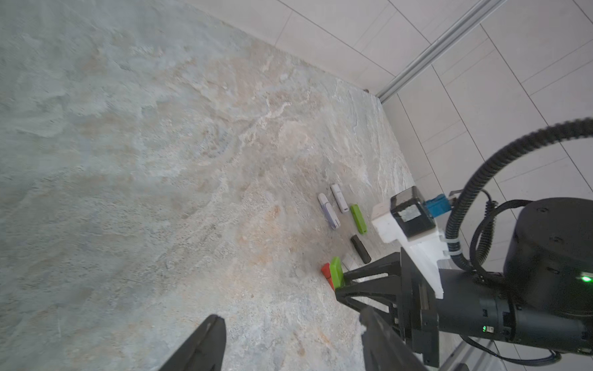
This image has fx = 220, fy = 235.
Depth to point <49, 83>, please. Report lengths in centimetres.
About 23.0cm
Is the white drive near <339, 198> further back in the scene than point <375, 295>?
Yes
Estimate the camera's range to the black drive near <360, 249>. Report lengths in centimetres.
About 40.2cm
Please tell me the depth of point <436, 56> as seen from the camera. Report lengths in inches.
About 27.5in
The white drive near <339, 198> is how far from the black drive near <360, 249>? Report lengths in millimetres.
About 96mm
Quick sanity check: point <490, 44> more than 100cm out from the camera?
No
